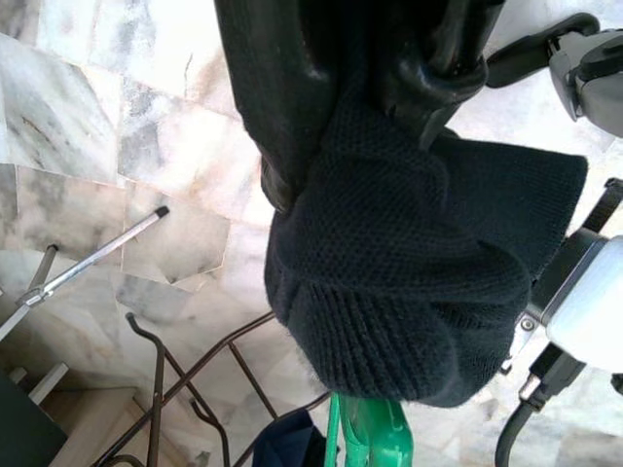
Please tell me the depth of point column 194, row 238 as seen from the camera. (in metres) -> 1.045
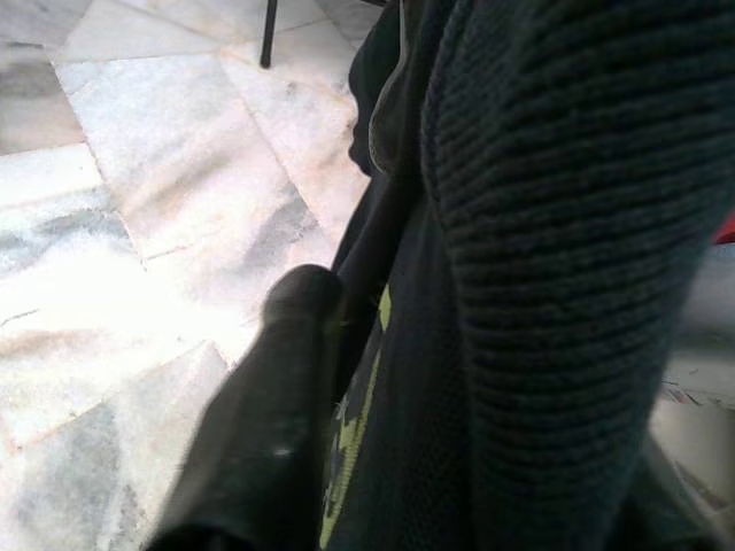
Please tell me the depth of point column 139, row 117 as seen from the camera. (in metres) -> 0.896
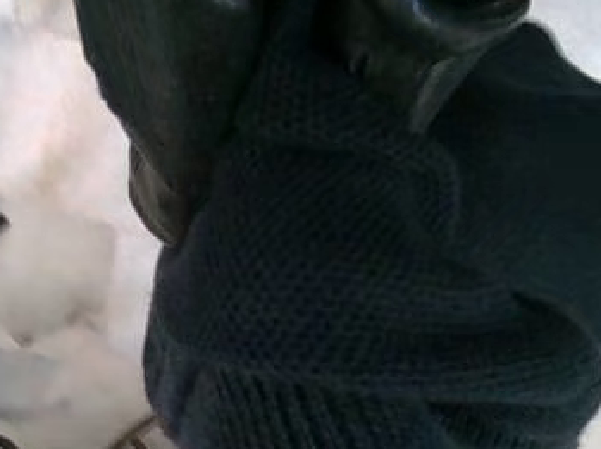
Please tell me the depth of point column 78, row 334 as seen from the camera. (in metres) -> 1.091
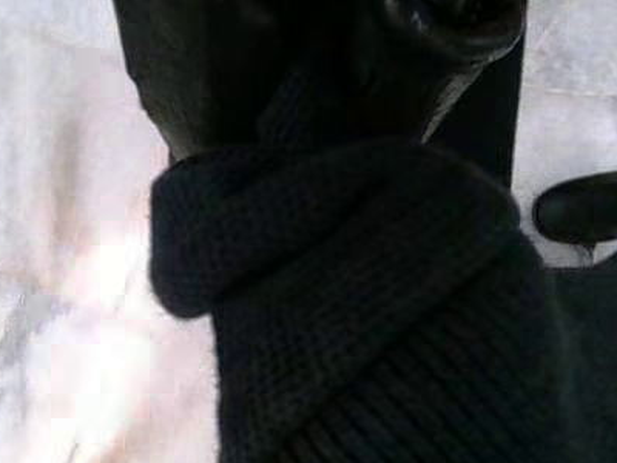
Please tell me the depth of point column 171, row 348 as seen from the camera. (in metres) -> 0.725
